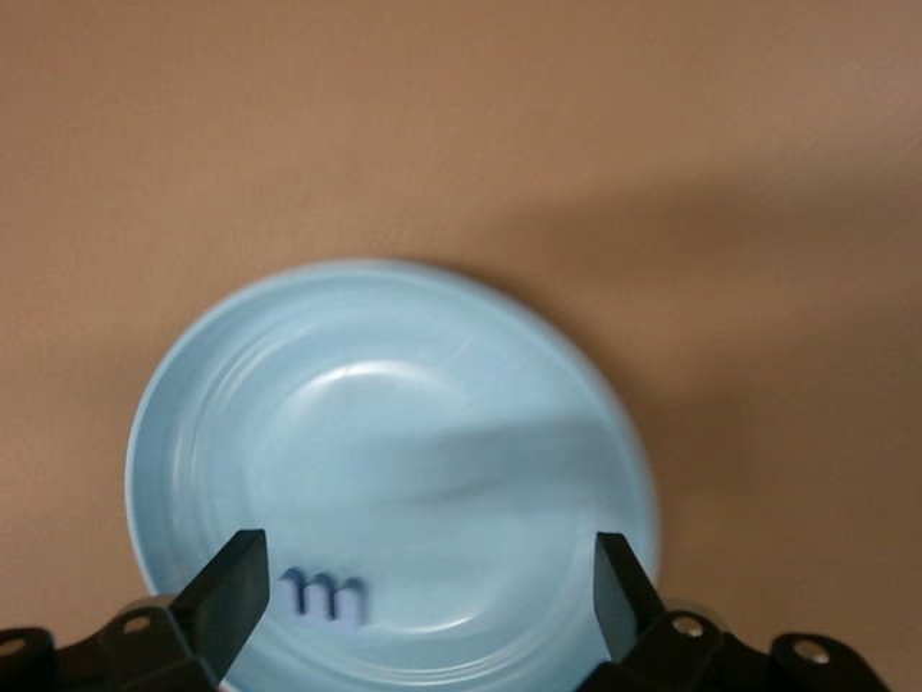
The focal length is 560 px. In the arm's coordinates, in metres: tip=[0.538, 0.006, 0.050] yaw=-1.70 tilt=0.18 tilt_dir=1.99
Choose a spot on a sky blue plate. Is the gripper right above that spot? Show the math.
Sky blue plate: pixel (404, 389)
Going straight down, the gripper lands at: (459, 489)
Error right in the image ≈ -0.020 m
Error up in the image ≈ 0.039 m
Image right, in the arm's axes = (cos(yaw), sin(yaw)) = (cos(-1.70), sin(-1.70)) = (-0.129, -0.992)
Image up, in the arm's axes = (-sin(yaw), cos(yaw)) = (0.992, -0.129)
Move = error right × image right + error up × image up = -0.020 × (-0.129, -0.992) + 0.039 × (0.992, -0.129) = (0.041, 0.015) m
Target = tip + move = (0.538, 0.006) + (0.041, 0.015) = (0.579, 0.021) m
Length of the move = √(0.041² + 0.015²) = 0.044 m
Lined up (within 0.02 m)? 0.044 ≥ 0.02, so no
